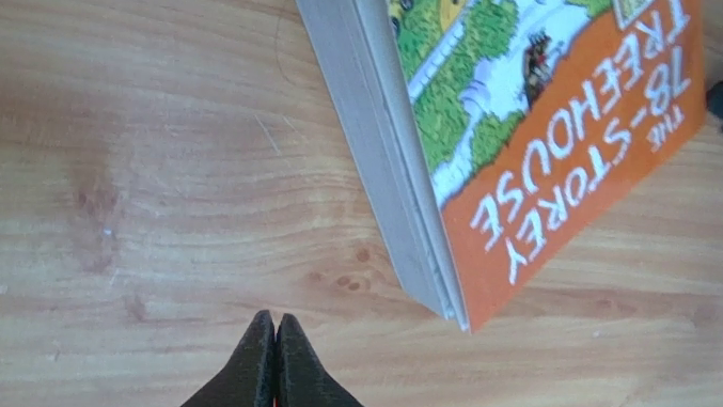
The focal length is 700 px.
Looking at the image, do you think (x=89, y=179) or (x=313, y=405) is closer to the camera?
(x=313, y=405)

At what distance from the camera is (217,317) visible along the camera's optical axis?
211mm

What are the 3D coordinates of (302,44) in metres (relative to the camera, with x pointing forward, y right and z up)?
(0.199, -0.017, 0.045)

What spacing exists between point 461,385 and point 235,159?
147 millimetres

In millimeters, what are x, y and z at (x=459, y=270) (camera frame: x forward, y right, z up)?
(208, 28, -20)

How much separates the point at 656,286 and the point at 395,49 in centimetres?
22.7

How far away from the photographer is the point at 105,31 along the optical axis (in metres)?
0.17

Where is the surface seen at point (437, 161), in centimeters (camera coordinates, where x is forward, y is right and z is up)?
(18.9, 1.9, 1.1)

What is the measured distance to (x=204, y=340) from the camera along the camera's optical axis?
212 millimetres

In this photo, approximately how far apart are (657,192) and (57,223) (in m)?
0.25

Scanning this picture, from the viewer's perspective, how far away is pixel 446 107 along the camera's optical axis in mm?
186

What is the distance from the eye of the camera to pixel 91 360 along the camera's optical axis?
19.2 centimetres

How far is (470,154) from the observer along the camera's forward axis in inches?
7.80

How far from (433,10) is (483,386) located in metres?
0.18

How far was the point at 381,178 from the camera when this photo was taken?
0.21 m

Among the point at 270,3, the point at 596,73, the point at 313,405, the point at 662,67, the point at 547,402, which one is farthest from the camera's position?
the point at 547,402

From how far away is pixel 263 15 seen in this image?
0.19 m

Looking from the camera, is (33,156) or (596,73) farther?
(596,73)

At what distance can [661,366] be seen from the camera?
1.215 ft

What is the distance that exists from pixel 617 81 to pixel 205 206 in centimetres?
13.8

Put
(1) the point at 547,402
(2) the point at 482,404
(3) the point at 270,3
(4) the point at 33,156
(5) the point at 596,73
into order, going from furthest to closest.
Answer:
(1) the point at 547,402, (2) the point at 482,404, (5) the point at 596,73, (3) the point at 270,3, (4) the point at 33,156

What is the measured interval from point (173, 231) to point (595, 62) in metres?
0.14

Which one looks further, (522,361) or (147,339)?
(522,361)
